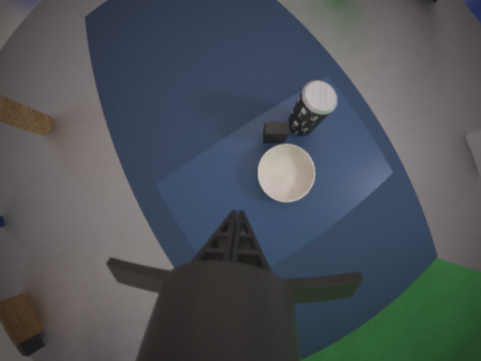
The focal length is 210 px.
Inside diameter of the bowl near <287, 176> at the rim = 10 cm
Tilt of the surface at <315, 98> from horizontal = 0 deg
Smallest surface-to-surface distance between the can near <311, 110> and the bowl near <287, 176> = 3 cm
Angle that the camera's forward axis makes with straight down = 4 deg
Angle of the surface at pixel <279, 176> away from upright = 90 deg
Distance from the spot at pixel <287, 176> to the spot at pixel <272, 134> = 9 cm
